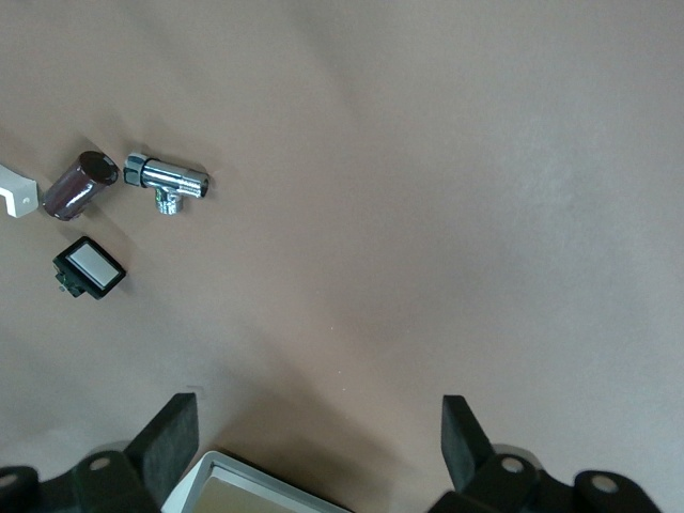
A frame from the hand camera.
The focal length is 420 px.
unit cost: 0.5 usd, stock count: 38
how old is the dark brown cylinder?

can't tell from the photo

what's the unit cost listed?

the unit cost is 0.5 usd.

Depth to the point at column 542, row 485, please. Use cm.

10.1 cm

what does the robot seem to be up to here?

it looks like it's getting ready to pick up or sort small items on a plain surface.

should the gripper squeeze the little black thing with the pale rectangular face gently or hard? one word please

gently

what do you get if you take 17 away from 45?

45 minus 17 is 28.

